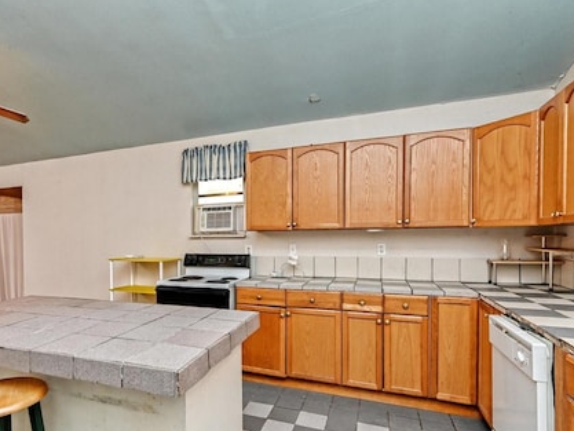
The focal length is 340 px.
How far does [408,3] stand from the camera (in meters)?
2.22

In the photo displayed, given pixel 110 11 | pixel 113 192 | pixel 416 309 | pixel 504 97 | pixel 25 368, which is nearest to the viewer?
pixel 25 368

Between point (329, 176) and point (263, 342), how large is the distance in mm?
1532

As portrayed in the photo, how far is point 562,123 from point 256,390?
265 cm

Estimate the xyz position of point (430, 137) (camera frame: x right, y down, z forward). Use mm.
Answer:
(1059, -583, 2927)

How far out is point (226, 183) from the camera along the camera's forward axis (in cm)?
368

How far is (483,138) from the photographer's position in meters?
2.80

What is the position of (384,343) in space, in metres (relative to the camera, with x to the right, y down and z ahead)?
(0.70, 0.98, 2.63)

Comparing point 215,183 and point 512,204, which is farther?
point 215,183

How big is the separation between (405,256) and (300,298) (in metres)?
1.07

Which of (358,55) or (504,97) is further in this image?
(504,97)

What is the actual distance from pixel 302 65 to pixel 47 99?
7.82 feet

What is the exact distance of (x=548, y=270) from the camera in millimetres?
2988

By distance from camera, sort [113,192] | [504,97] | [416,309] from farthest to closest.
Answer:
[113,192]
[504,97]
[416,309]

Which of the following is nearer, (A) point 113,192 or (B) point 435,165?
(B) point 435,165

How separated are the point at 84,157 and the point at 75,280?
63.7 inches

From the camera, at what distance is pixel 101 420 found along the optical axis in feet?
3.84

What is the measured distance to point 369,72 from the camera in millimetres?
2807

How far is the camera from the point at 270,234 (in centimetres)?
350

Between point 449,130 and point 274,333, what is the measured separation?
211 centimetres

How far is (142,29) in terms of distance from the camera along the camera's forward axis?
227cm

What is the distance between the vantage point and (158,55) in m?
2.53

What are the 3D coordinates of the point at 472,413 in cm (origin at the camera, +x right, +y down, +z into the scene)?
(129, 143, 255)
